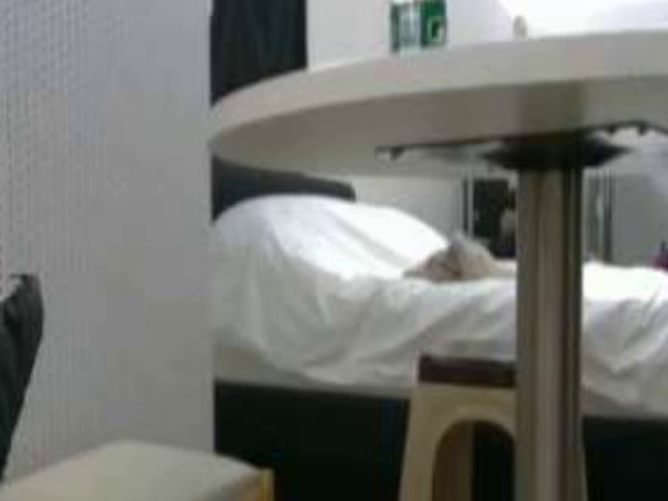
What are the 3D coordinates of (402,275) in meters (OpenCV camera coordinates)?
(0.196, 0.057, 2.275)

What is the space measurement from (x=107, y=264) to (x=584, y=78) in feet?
2.872

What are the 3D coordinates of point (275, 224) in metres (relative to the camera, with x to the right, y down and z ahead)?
(-0.177, -0.055, 2.294)

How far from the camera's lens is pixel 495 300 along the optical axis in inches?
77.26

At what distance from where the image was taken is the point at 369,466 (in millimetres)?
2169

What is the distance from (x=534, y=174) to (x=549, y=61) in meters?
0.372

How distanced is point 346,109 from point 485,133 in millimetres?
147

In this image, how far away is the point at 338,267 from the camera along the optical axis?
2232 mm

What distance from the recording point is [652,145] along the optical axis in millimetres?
751

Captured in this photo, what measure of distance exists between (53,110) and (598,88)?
81.4cm

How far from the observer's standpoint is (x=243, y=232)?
7.512ft

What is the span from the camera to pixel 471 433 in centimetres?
167.9

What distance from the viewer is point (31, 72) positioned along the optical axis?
1066 mm

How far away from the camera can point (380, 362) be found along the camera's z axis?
210.0cm

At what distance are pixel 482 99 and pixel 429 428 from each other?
103.0 centimetres

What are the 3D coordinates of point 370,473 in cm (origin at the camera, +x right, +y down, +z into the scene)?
(10.1, 47.2, 217.1)

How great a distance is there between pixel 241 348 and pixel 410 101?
1.752 m

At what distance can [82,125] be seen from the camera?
115.8cm
